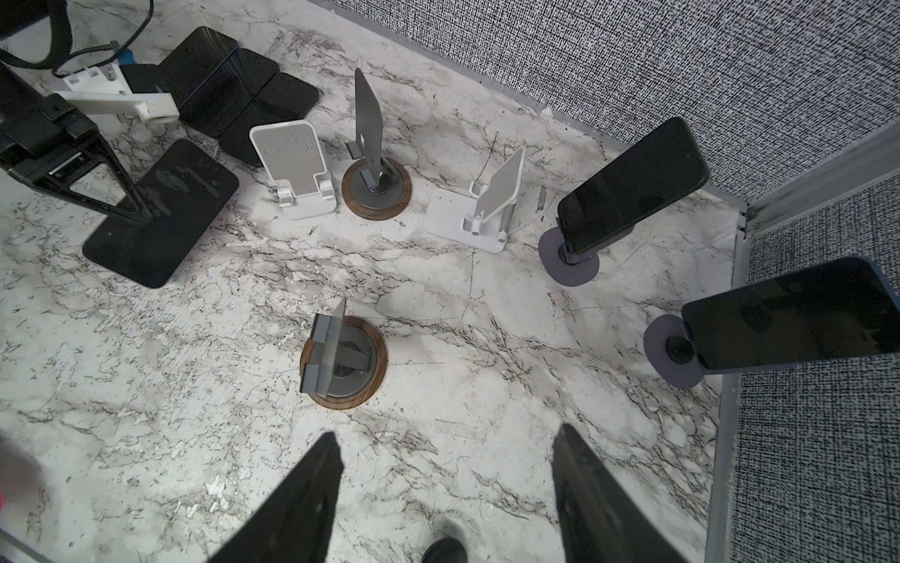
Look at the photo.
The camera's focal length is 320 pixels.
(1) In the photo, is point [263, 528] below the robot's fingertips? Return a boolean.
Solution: True.
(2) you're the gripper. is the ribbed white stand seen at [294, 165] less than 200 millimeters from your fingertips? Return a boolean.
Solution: false
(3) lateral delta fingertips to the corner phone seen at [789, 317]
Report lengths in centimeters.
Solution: Looks like 31.5 centimeters right.
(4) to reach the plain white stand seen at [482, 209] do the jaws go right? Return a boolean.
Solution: true
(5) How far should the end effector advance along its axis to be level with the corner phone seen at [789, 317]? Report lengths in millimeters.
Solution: 166 millimeters from the fingertips.
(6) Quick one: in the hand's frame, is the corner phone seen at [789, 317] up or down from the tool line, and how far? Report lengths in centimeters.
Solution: You'd move 7.4 centimeters down.
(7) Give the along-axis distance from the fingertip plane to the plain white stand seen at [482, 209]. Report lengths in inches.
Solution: 12.0 inches in the pointing direction.
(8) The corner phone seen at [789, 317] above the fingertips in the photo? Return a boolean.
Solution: True.
